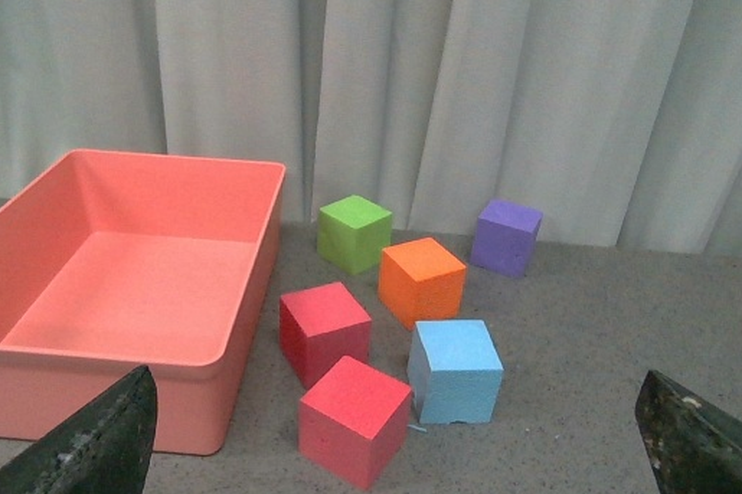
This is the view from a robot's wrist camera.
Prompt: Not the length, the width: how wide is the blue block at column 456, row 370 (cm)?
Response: 7.9 cm

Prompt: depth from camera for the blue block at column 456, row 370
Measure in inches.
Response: 17.0 in

